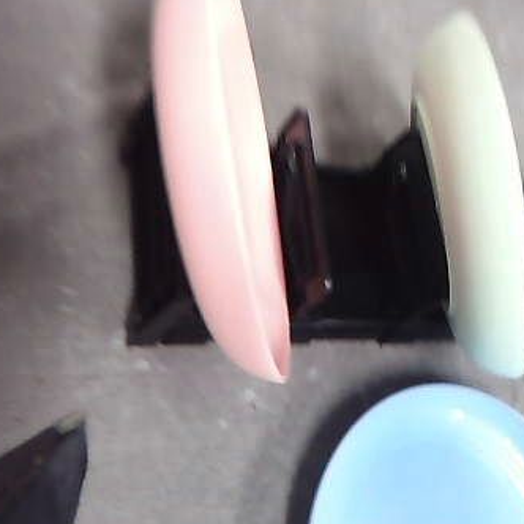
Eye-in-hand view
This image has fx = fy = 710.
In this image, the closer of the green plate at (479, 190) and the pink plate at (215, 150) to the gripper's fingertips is the pink plate.
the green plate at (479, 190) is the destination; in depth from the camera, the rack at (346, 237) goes closer
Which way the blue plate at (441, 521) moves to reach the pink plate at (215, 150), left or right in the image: left.
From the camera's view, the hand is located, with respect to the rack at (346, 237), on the left.
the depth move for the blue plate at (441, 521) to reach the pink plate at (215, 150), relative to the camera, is closer
